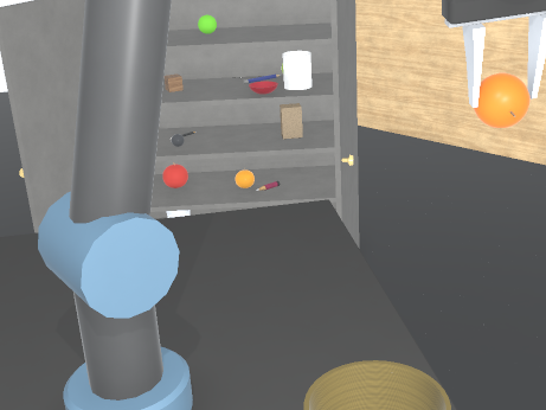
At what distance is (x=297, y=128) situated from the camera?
2212 millimetres

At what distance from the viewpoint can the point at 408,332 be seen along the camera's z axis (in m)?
0.681

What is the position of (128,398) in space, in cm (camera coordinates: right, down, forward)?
(-11.1, 14.9, 56.2)

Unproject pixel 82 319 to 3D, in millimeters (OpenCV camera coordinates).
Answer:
(-142, 85, 544)

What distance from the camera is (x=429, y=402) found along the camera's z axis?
1.470 feet

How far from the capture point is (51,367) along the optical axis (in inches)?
26.28

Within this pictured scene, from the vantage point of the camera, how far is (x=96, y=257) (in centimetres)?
49.3

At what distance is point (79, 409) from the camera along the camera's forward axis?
1.822 feet

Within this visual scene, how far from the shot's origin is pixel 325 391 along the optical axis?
457 millimetres

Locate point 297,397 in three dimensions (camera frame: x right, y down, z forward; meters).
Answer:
(0.021, 0.161, 0.604)

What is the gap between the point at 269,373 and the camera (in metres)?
0.637

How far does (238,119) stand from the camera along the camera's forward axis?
7.834 ft
